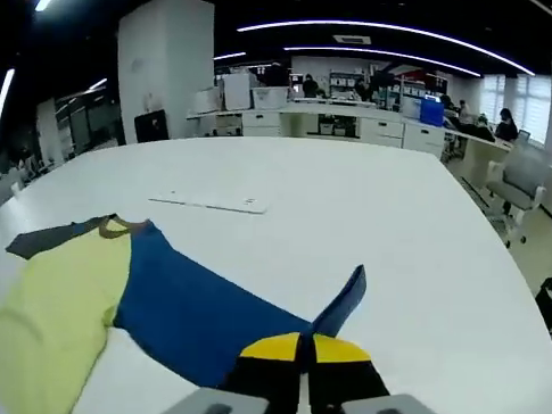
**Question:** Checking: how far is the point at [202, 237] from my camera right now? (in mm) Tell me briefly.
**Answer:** 375mm.

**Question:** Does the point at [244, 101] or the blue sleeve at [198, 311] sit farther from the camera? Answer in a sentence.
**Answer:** The point at [244, 101] is further away.

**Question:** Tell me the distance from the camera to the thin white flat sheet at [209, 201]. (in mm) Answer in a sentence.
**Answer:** I'd say 476mm.

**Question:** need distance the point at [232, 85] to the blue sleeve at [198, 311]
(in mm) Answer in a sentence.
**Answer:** The distance is about 2457mm.

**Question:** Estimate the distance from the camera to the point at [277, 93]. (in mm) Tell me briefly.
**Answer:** Approximately 2152mm.

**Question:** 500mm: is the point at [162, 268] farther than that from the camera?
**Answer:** no

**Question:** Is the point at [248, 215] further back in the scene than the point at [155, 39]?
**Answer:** no

